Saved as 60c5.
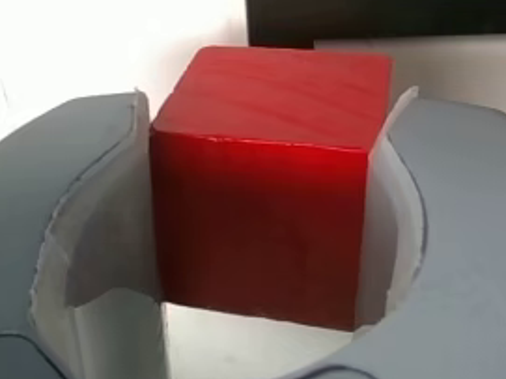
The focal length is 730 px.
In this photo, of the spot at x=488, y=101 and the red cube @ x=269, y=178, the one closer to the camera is the red cube @ x=269, y=178.
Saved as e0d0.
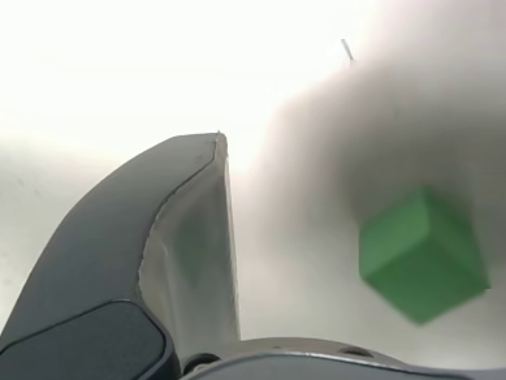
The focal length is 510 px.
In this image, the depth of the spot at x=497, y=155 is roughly 23.3 cm.
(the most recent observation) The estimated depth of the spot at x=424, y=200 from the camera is 23.7 cm.
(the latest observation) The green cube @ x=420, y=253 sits 22.0 cm from the camera.
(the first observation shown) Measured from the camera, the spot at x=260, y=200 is 11.8 cm away.
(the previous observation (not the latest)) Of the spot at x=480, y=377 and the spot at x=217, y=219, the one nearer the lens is the spot at x=480, y=377.
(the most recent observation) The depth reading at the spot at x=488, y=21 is 20.4 cm.
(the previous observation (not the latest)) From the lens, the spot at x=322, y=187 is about 11.6 cm away.
